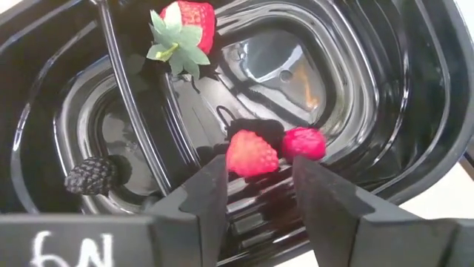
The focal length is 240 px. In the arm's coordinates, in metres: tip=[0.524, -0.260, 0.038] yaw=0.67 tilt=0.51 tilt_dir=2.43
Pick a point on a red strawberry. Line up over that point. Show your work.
Red strawberry: at (250, 156)
Where the gripper would land: (259, 172)
Offset right in the image ≈ -0.004 m
Offset up in the image ≈ 0.007 m
Image right, in the arm's axes = (cos(yaw), sin(yaw)) = (cos(0.67), sin(0.67)) = (0.784, 0.621)
Image up, in the arm's axes = (-sin(yaw), cos(yaw)) = (-0.621, 0.784)
Move = offset right * image right + offset up * image up = -0.004 * (0.784, 0.621) + 0.007 * (-0.621, 0.784) = (-0.007, 0.003) m
New position = tip + move = (0.524, -0.260) + (-0.007, 0.003) = (0.517, -0.257) m
Length of the move = sqrt((-0.007)^2 + 0.003^2) = 0.008 m
Lined up already (within 0.02 m)? 0.008 < 0.02, so yes
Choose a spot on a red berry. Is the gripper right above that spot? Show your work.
Red berry: at (198, 15)
Where the gripper would land: (259, 172)
Offset right in the image ≈ -0.031 m
Offset up in the image ≈ 0.081 m
Image right, in the arm's axes = (cos(yaw), sin(yaw)) = (cos(0.67), sin(0.67)) = (0.784, 0.621)
Image up, in the arm's axes = (-sin(yaw), cos(yaw)) = (-0.621, 0.784)
Move = offset right * image right + offset up * image up = -0.031 * (0.784, 0.621) + 0.081 * (-0.621, 0.784) = (-0.075, 0.044) m
New position = tip + move = (0.524, -0.260) + (-0.075, 0.044) = (0.449, -0.216) m
Length of the move = sqrt((-0.075)^2 + 0.044^2) = 0.087 m
Lined up (within 0.02 m)? 0.087 >= 0.02, so no
